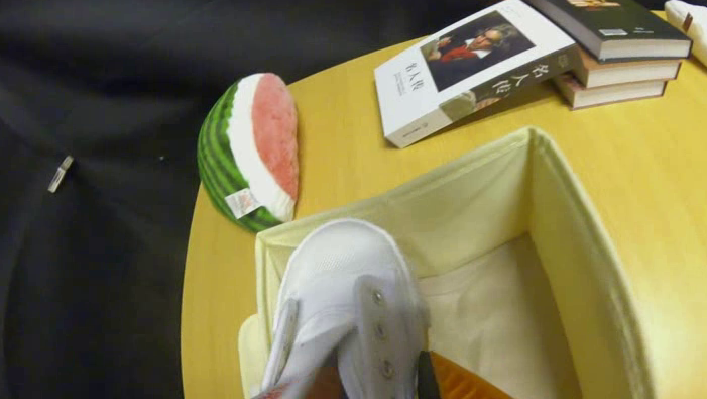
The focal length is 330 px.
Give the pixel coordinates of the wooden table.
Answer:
(692, 153)

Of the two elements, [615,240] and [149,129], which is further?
[149,129]

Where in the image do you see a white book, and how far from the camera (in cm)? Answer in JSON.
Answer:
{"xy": [474, 67], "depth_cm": 35.2}

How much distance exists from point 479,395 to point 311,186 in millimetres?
435

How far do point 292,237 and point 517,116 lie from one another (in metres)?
0.338

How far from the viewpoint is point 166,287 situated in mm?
709

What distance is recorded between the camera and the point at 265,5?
0.544 m

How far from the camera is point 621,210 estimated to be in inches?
10.74

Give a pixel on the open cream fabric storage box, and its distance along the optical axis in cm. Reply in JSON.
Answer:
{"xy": [591, 254], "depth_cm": 14.4}

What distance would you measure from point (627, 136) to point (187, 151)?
0.968m

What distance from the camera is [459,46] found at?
0.386 m

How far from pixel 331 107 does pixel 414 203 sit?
39.4cm

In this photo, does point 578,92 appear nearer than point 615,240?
No

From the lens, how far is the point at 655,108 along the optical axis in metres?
0.295

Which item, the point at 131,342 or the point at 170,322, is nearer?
the point at 131,342

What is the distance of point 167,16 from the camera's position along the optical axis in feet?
1.651

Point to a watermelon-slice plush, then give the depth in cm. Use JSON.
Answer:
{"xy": [250, 153], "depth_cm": 42.9}

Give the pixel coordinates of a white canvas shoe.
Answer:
[338, 294]

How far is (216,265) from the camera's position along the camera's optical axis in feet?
1.818

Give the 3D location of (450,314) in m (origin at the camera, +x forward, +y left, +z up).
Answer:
(0.300, -0.095, -0.131)

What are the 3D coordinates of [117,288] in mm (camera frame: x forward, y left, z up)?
(615, 572, -221)

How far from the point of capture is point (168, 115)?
723mm
